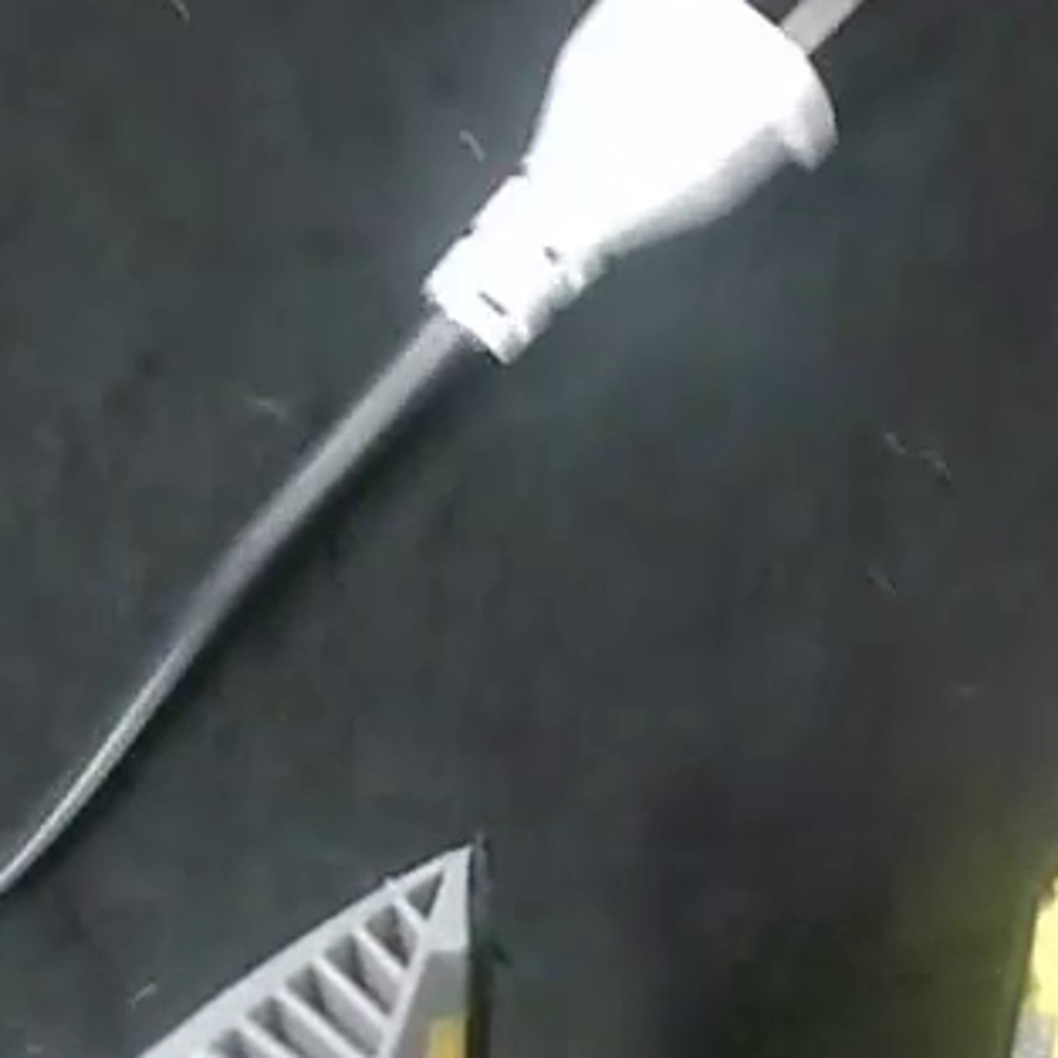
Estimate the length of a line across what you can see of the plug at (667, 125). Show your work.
Physical span: about 2.3 cm
Edge pixels: (557, 65), (764, 178)
Span in pixels = sqrt((764 - 557)^2 + (178 - 65)^2) = 236 px
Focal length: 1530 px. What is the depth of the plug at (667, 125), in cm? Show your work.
Depth = focal length * physical span / span in pixels = 1530 * 2.3 / 236 = 14.9 cm
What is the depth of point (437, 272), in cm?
15.5
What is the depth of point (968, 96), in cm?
14.9
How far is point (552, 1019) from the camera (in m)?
0.14
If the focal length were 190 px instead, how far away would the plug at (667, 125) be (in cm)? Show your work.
Depth = focal length * physical span / span in pixels = 190 * 2.3 / 236 = 1.9 cm
